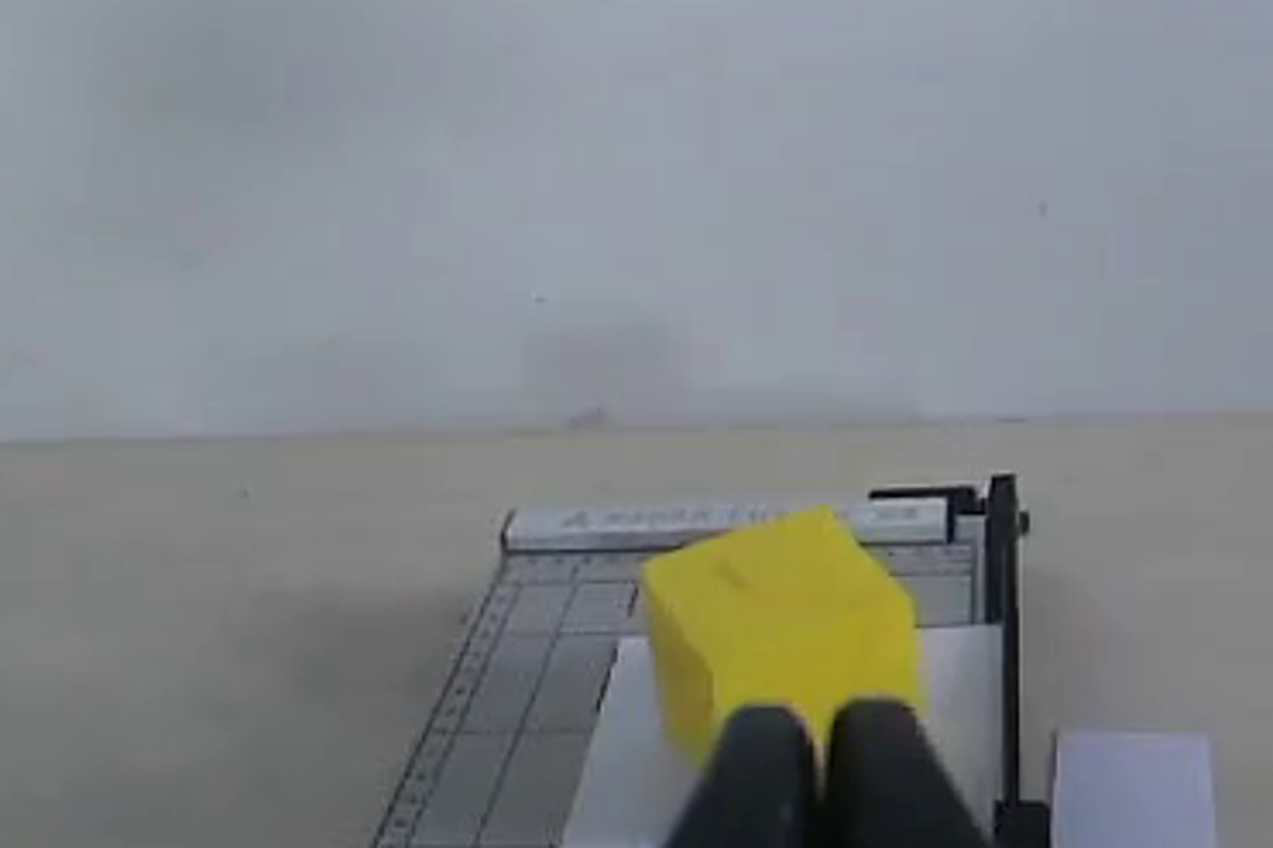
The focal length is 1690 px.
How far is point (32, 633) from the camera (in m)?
0.68
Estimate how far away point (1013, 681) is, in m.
0.52
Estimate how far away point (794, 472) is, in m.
0.73
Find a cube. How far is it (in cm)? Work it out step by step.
Location: (777, 612)
Edges: (653, 656), (913, 611)
Apparent span = √((913 - 653)² + (656 - 611)²) = 264 px
Real span ≈ 7.6 cm
Depth = focal length × real span / apparent span = 1690 × 7.6 / 264 = 48.7 cm
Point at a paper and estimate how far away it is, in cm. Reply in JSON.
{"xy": [1134, 794], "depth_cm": 52.8}
